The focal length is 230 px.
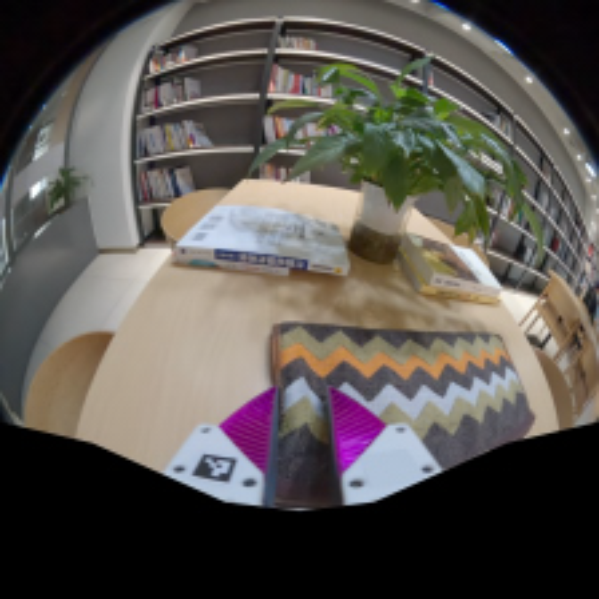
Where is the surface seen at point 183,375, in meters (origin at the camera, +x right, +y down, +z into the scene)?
(-0.112, 0.074, 0.196)

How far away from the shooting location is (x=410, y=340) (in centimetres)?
24.7

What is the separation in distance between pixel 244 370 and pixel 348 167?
0.982 feet

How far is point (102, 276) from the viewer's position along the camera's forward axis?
4.756 feet

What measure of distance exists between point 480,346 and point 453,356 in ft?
0.217

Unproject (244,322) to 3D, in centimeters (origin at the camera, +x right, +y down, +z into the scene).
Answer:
(-6.3, 2.6, 26.0)

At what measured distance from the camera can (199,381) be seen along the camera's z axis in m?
0.196

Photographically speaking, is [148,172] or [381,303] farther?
[148,172]

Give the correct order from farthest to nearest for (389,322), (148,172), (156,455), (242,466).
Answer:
(148,172)
(389,322)
(156,455)
(242,466)

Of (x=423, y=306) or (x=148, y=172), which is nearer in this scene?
(x=423, y=306)

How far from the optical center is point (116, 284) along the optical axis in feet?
4.601

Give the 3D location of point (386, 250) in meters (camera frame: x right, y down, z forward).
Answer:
(0.149, -0.084, 0.380)

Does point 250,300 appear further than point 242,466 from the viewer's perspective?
Yes

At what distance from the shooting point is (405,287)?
1.150 feet

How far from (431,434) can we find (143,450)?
25.6cm

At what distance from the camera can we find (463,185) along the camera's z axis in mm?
162

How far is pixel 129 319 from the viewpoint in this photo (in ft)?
0.766

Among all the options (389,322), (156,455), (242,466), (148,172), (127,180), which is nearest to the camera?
(242,466)

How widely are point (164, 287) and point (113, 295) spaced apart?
61.85 inches

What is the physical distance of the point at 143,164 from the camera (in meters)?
1.438

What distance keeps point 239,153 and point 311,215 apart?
4.941 ft

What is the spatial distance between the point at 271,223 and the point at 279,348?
0.248 m

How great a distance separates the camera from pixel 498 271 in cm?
221.8
